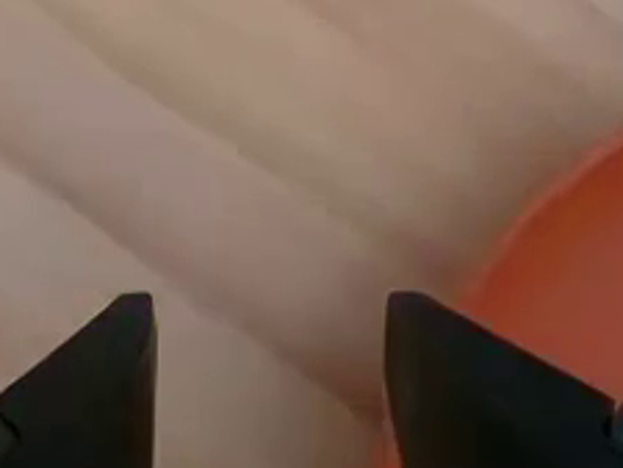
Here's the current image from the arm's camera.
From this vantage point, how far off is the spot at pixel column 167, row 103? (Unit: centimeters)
~17.4 cm
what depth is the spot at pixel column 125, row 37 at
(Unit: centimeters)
~17.2 cm
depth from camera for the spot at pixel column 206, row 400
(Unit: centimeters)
~17.2 cm
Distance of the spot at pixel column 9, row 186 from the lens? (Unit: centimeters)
~16.2 cm
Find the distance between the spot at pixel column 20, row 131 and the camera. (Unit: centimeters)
~16.4 cm
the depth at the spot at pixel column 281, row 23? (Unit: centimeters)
~18.3 cm
